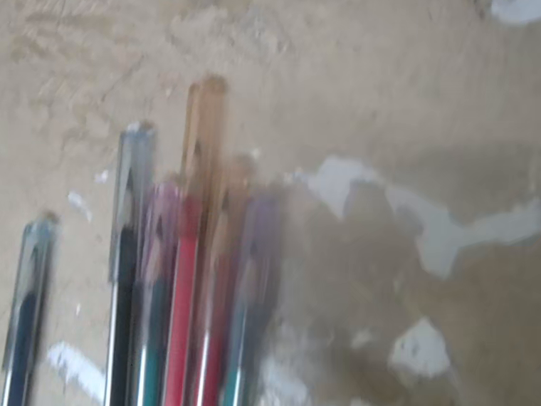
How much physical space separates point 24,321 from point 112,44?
3.80 inches

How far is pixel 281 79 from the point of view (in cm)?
15.2

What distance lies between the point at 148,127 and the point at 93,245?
0.043 meters

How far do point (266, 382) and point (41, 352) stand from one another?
82mm

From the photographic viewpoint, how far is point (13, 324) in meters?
0.160

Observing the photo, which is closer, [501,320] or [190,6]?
[501,320]

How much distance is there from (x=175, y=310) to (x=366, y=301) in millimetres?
56

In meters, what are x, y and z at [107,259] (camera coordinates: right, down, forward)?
(-0.057, 0.018, 0.161)

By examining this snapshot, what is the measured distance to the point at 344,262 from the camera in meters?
0.143

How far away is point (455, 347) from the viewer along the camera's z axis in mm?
134

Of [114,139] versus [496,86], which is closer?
[496,86]

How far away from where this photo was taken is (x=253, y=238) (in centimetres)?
14.5

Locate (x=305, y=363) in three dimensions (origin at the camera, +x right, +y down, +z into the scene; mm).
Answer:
(9, 43, 142)

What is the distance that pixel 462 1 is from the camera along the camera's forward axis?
14.2 cm

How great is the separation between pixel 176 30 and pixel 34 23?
63 mm

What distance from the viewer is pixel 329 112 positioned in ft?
0.485

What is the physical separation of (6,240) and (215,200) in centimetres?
8.7

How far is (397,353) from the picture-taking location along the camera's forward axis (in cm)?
13.7

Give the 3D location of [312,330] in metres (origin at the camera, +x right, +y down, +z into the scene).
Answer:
(0.012, 0.034, 0.143)

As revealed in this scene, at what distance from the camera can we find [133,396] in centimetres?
14.9

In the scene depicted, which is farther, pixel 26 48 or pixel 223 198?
pixel 26 48
